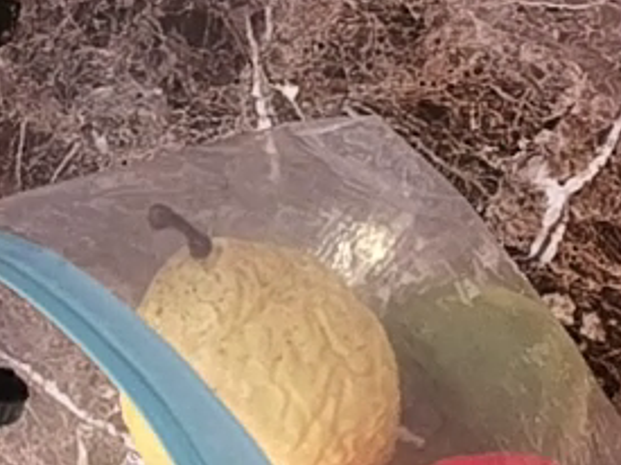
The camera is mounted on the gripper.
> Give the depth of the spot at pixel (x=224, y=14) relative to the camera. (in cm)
roughly 35.4 cm
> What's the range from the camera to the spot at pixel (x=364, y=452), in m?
roughly 0.175 m
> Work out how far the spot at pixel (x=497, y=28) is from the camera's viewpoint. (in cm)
roughly 29.8 cm
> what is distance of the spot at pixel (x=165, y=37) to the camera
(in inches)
roughly 14.3 in
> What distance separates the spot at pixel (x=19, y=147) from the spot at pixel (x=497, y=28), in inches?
roughly 9.7 in
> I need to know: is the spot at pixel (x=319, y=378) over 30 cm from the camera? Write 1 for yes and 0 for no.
0
